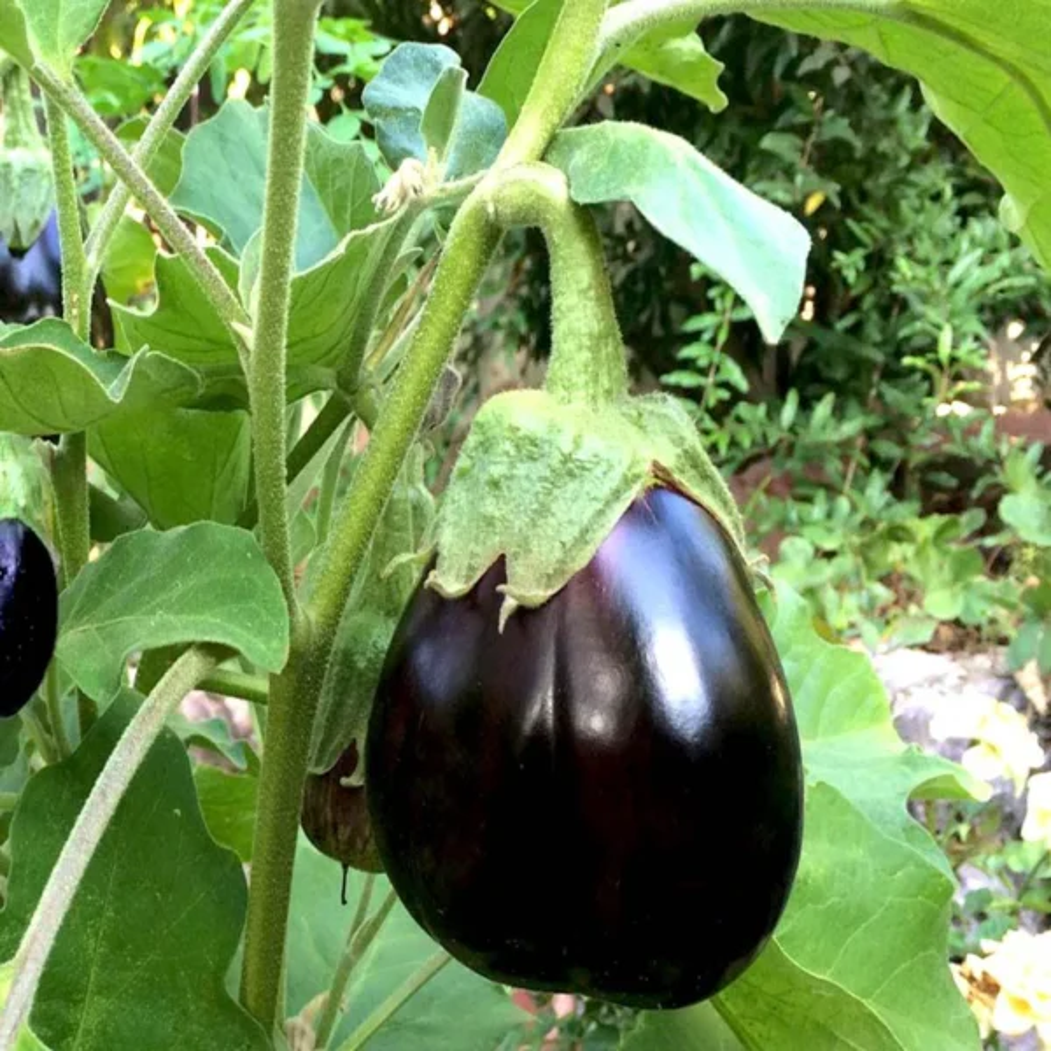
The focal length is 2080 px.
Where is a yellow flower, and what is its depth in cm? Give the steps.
Pixel: (992, 738)
Endpoints: (948, 708), (1036, 768)
Size in the image = √((1036 − 948)² + (768 − 708)²) = 107 px
Actual size ≈ 5.6 cm
Distance from the camera = focal length × actual size ÷ size in the image = 2080 × 5.6 ÷ 107 = 108.9 cm
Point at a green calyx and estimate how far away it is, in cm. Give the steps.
Pixel: (564, 430)
Endpoints: (540, 605), (564, 177)
Size in the image = √((564 − 540)² + (605 − 177)²) = 429 px
Actual size ≈ 10.0 cm
Distance from the camera = focal length × actual size ÷ size in the image = 2080 × 10.0 ÷ 429 = 48.5 cm
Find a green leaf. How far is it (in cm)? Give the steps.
Pixel: (857, 874)
Endpoints: (794, 594), (867, 1050)
Size in the image = √((867 − 794)² + (1050 − 594)²) = 462 px
Actual size ≈ 14.5 cm
Distance from the camera = focal length × actual size ÷ size in the image = 2080 × 14.5 ÷ 462 = 65.3 cm
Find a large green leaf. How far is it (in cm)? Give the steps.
Pixel: (307, 319)
Endpoints: (125, 347), (366, 291)
Size in the image = √((366 − 125)² + (347 − 291)²) = 247 px
Actual size ≈ 7.1 cm
Distance from the camera = focal length × actual size ÷ size in the image = 2080 × 7.1 ÷ 247 = 59.8 cm
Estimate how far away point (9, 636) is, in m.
0.541
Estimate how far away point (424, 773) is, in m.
0.479
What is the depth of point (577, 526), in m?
0.476
